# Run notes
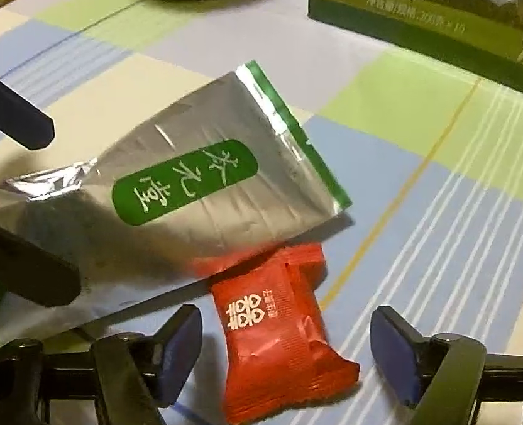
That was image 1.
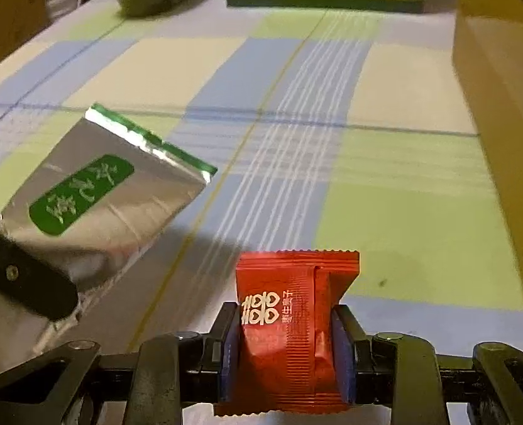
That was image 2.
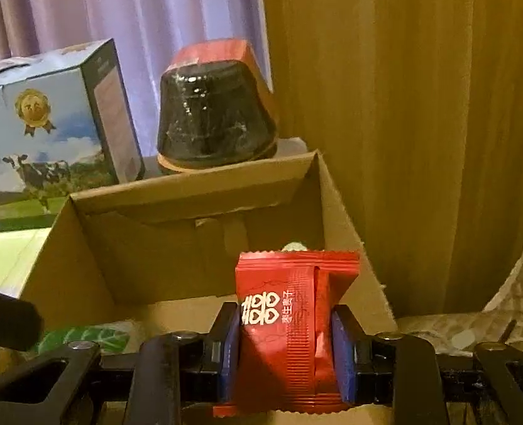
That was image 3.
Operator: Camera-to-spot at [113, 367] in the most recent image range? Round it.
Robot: 9 centimeters
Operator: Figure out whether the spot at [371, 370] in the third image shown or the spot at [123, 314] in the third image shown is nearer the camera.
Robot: The spot at [371, 370] in the third image shown
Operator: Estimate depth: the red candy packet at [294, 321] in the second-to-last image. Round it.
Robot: 13 centimeters
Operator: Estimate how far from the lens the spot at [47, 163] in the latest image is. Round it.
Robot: 52 centimeters
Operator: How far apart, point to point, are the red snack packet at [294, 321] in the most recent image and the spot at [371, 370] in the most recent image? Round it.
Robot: 4 centimeters
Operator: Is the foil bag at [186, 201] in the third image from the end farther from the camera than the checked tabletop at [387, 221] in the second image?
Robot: No
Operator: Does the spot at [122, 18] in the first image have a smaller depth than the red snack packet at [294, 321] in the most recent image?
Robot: No
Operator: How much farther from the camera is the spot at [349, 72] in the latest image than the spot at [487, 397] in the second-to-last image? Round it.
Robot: 57 centimeters
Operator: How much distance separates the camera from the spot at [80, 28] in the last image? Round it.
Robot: 135 centimeters
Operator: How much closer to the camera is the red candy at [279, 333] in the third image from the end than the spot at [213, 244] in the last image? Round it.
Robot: 25 centimeters
